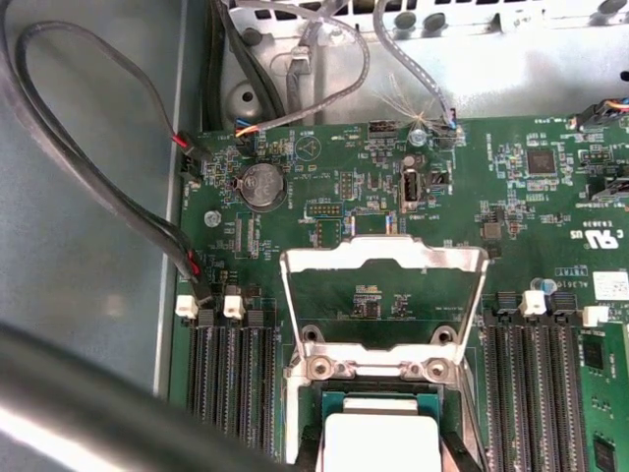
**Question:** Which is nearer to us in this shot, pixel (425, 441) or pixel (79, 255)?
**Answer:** That's pixel (79, 255).

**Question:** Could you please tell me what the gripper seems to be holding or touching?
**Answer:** It seems to be at a bright white, squarish piece with rounded corners at the bottom of the view.

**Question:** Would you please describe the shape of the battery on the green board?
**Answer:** The battery is round and flat, like a coin.

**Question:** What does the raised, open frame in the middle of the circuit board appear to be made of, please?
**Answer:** Silvery metal

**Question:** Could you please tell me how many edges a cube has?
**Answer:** Twelve edges

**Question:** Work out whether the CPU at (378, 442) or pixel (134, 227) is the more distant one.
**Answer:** the CPU at (378, 442)

